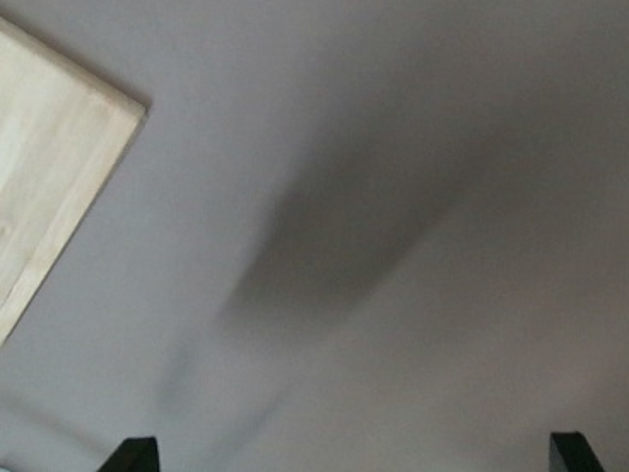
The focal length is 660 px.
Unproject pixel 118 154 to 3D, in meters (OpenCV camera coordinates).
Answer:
(-0.153, -0.065, 0.545)

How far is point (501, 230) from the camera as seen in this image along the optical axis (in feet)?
1.815

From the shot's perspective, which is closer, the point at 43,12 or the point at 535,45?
the point at 535,45

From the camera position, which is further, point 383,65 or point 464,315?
point 464,315

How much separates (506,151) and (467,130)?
1.44 inches

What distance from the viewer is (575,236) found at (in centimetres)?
54.8

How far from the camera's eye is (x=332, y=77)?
496 mm

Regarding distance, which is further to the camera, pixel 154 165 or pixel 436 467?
pixel 436 467

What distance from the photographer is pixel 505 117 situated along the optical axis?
491 millimetres

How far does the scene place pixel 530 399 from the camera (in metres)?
0.675

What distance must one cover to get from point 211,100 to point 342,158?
0.112m

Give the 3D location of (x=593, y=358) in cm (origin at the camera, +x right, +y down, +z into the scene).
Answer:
(27.5, 12.1, 62.9)

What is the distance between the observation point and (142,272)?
0.637 m

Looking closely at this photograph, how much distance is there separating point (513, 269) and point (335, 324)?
17.8cm

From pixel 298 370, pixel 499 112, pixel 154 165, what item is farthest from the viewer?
pixel 298 370

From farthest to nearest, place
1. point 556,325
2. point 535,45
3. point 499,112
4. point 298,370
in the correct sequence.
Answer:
point 298,370
point 556,325
point 499,112
point 535,45

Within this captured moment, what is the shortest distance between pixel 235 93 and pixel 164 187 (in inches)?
4.40

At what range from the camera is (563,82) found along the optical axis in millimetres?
468

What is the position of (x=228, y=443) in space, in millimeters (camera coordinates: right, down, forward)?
(-94, 233, 774)

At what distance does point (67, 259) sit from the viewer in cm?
63.7

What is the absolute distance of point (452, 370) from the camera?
662mm

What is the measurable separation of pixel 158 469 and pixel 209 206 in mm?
424

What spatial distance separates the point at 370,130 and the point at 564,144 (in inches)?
6.06
